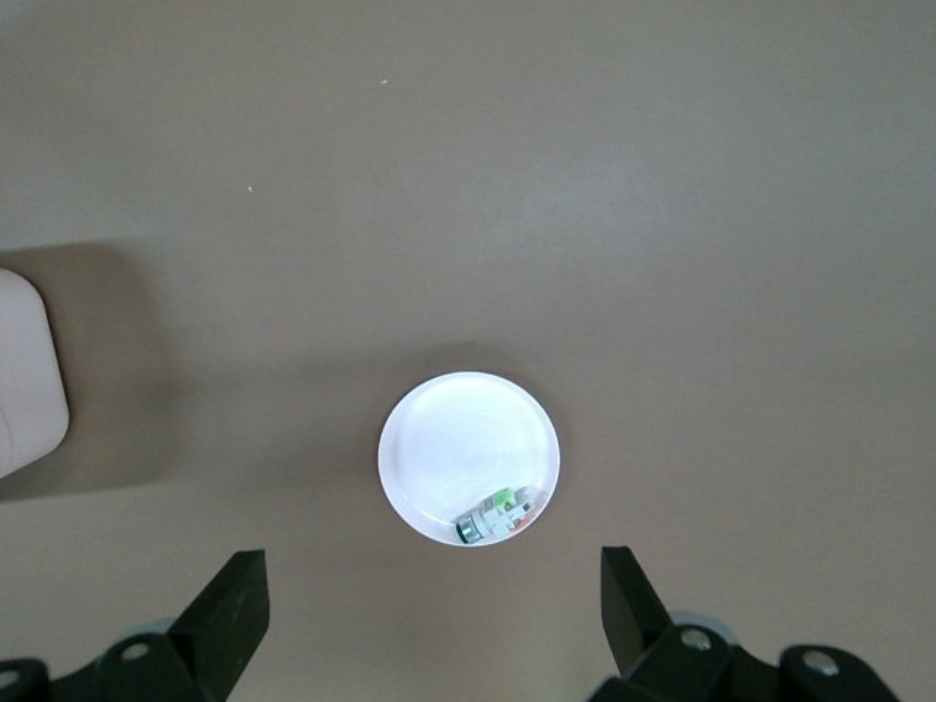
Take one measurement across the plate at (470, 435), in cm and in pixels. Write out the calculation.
Actual size ≈ 18.6 cm
Edges: (378, 458), (559, 458)
Size in pixels = 559 - 378 = 181 px
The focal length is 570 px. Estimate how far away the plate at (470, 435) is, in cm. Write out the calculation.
Distance from the camera = focal length × actual size / size in pixels = 570 × 18.6 / 181 = 58.6 cm
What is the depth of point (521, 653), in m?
0.62
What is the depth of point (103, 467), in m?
0.60
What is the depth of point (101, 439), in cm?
59.6
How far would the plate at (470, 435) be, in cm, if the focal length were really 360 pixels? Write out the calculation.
Distance from the camera = focal length × actual size / size in pixels = 360 × 18.6 / 181 = 37.0 cm
